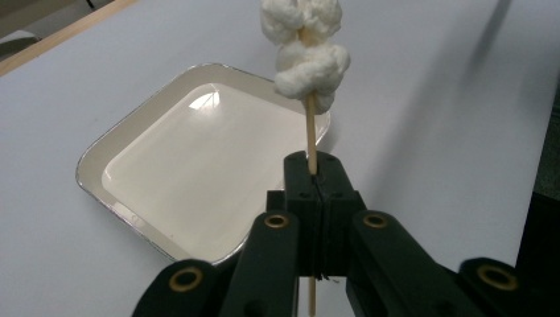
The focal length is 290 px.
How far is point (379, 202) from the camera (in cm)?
18.4
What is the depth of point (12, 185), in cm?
22.8
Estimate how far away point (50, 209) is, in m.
0.210
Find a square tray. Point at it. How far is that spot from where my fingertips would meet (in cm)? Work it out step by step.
Where the fingertips would meet: pixel (304, 177), depth ≈ 11.4 cm
Square tray: pixel (106, 159), depth ≈ 22.5 cm
Forward = object depth - fingertip depth = 22.5 - 11.4 = 11.1 cm
Right of the fingertips ≈ -14.7 cm
Down from the fingertips ≈ -0.7 cm
Distance = √(forward² + right² + down²) = √(11.1² + (-14.7)² + (-0.7)²) = 18.4 cm
